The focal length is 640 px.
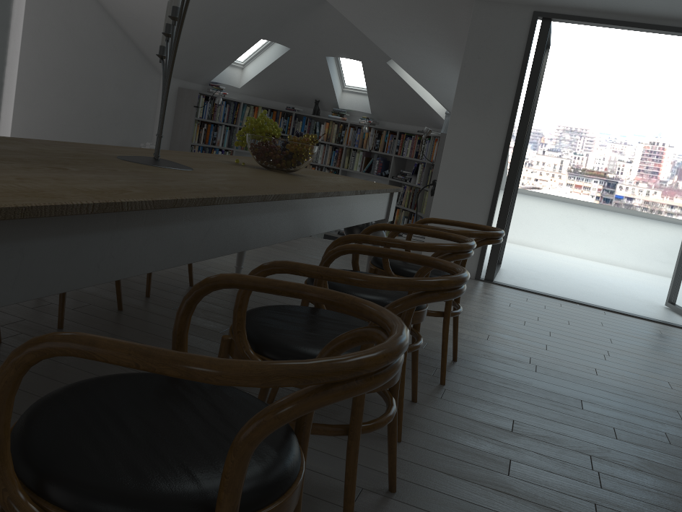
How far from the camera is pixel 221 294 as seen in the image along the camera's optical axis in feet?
12.3

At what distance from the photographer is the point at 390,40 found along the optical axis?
6617 millimetres

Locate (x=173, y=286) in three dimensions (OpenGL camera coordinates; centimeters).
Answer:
(-98, -18, -373)

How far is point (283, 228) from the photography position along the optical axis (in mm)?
2237

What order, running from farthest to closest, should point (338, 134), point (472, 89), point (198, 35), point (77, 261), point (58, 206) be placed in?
1. point (338, 134)
2. point (198, 35)
3. point (472, 89)
4. point (77, 261)
5. point (58, 206)

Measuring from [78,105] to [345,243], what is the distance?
665 centimetres

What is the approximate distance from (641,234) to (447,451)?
308 inches

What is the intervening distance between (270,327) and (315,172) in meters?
2.13

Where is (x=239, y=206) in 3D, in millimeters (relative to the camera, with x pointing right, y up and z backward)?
(-297, 145, -1874)

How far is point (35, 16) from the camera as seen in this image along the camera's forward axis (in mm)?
6798

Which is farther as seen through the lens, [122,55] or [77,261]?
[122,55]

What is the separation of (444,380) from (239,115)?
798cm

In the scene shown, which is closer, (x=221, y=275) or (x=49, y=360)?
(x=221, y=275)

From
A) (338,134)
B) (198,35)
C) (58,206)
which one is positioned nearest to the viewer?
(58,206)

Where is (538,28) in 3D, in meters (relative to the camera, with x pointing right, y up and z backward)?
(6.71, 7.74, -21.57)

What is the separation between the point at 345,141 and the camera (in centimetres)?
1052

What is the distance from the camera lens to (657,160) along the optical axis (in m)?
19.9

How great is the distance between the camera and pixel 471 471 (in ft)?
7.13

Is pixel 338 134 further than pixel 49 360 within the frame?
Yes

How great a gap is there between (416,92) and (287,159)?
662 cm

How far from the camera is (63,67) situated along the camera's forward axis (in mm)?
7343

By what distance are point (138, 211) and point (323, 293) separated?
0.48 metres

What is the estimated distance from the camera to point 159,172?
198 cm
